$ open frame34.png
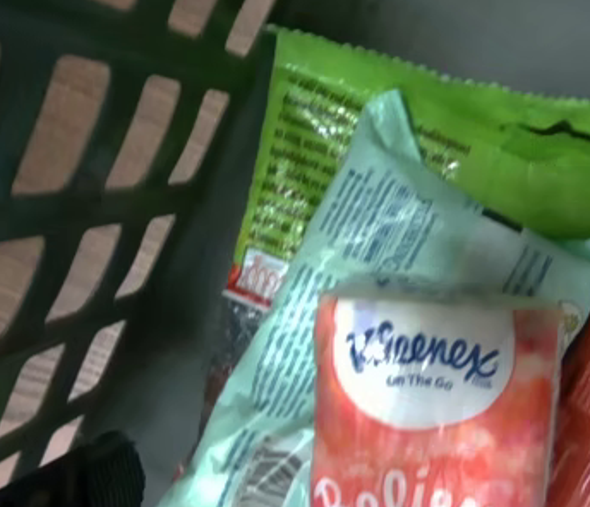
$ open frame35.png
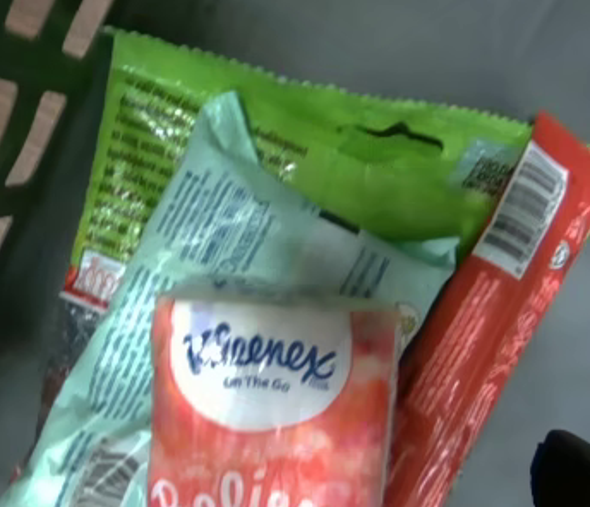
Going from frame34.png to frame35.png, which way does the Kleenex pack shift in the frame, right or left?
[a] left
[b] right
a
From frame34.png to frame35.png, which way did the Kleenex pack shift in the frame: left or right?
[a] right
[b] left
b
